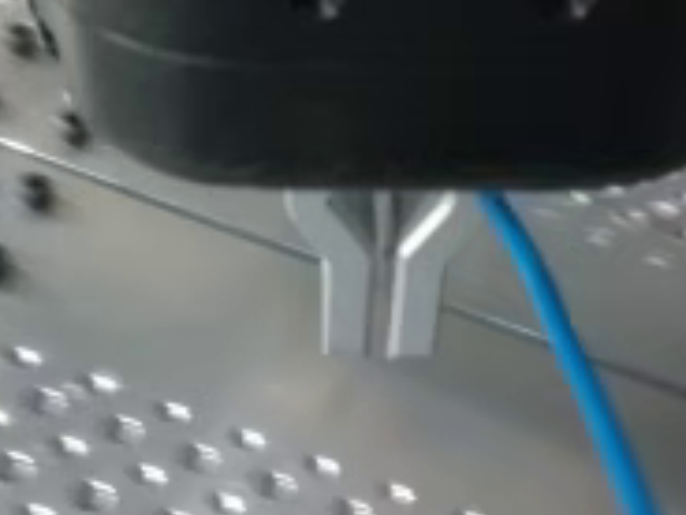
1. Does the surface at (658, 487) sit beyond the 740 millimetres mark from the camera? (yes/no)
no
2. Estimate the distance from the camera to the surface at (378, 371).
318 millimetres
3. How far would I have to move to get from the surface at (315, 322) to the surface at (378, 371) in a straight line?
23 millimetres
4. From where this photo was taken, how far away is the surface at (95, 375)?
289 millimetres
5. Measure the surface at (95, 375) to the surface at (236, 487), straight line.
47 millimetres
